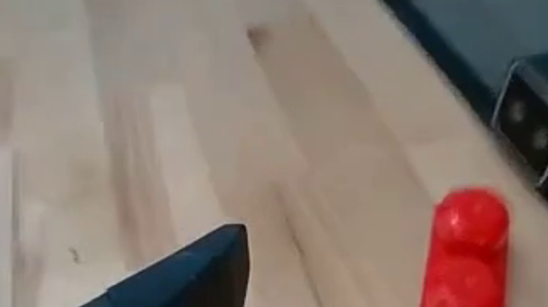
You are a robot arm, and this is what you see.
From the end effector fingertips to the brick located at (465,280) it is 83 mm.
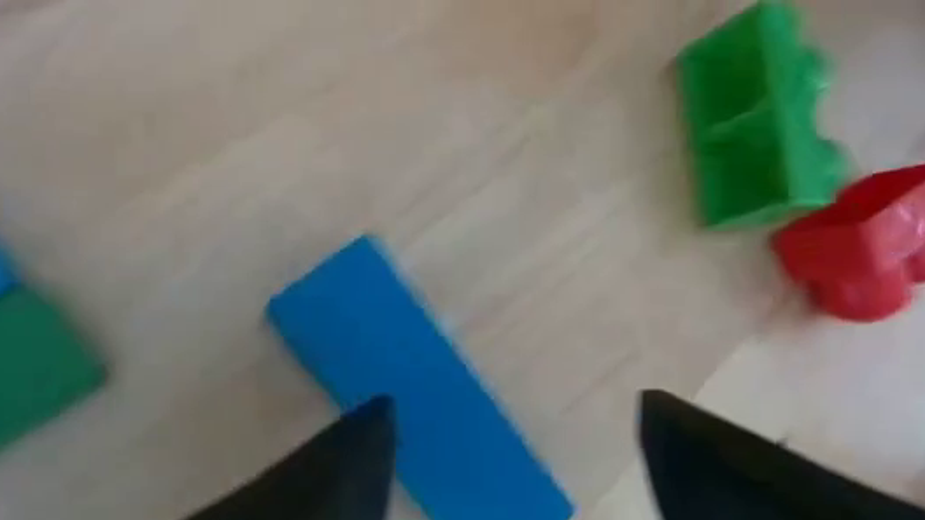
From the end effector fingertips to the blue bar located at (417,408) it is 30 mm.
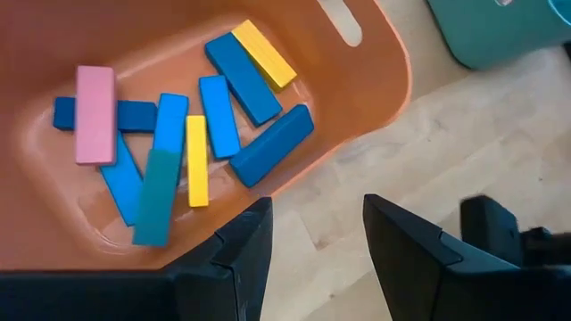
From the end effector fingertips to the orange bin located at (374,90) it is 146 mm.
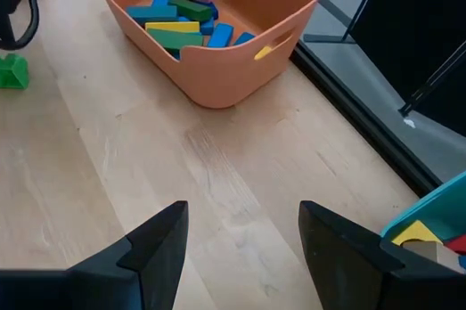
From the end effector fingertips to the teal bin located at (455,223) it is 285 mm.
